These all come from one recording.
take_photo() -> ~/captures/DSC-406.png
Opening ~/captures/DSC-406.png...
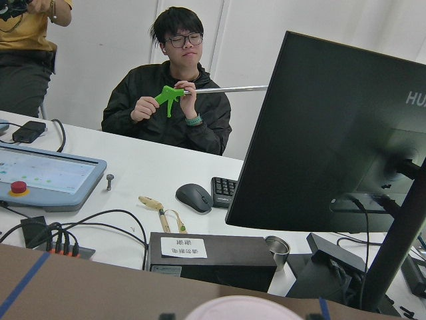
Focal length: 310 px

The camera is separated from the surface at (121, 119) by 49 inches.
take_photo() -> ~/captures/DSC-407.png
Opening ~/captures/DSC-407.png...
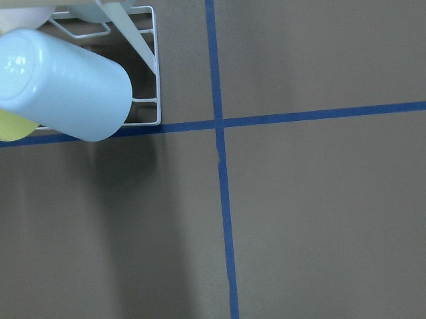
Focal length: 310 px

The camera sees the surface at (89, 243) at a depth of 14 inches.
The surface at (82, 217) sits 14 inches from the camera.
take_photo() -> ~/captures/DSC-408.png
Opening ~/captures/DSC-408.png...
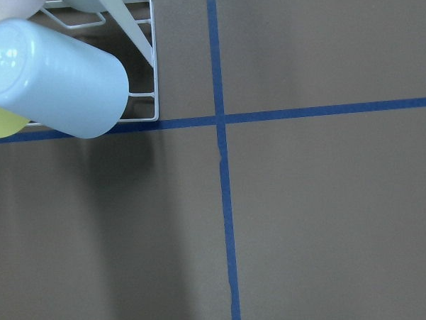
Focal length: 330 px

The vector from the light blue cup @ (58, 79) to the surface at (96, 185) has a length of 7 inches.
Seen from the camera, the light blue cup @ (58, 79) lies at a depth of 8 inches.
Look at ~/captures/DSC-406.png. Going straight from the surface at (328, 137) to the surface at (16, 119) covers 40 inches.
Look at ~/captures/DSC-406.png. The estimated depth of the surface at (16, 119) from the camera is 40 inches.
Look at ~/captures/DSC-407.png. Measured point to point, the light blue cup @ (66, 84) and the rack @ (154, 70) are 6 inches apart.
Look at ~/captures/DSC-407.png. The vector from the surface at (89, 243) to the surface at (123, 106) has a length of 7 inches.
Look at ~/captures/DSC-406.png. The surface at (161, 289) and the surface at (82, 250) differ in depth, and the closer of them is the surface at (161, 289).
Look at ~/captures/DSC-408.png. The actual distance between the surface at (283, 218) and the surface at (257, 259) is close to 2 inches.
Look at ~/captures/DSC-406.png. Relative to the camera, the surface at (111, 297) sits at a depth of 15 inches.
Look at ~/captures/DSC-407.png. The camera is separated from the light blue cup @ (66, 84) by 8 inches.
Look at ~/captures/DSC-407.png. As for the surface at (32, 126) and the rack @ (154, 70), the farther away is the rack @ (154, 70).
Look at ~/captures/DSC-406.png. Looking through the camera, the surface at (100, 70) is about 88 inches away.
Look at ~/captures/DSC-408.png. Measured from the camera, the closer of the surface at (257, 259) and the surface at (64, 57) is the surface at (64, 57).
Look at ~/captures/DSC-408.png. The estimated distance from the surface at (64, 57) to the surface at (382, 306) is 15 inches.
